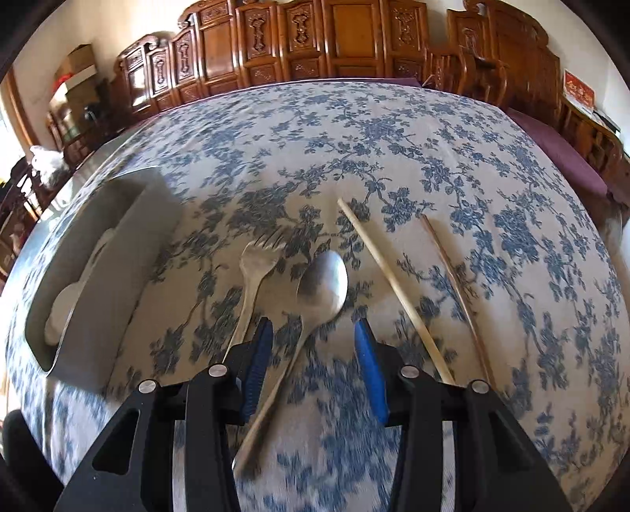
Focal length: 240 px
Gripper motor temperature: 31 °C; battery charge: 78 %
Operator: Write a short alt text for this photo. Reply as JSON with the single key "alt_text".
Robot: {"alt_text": "Two black grippers with blue tips over a blue floral tablecloth holding a fork, a spoon, two chopsticks and a grey container, with carved wooden seating behind."}
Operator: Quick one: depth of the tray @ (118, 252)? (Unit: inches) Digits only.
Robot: 5.5
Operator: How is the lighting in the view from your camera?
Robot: Bright, soft indoor daylight
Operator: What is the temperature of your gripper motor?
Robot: My gripper motor is at 31 °C.
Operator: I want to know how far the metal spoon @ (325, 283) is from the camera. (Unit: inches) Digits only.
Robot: 5.9
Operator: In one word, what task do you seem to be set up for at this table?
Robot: Sorting
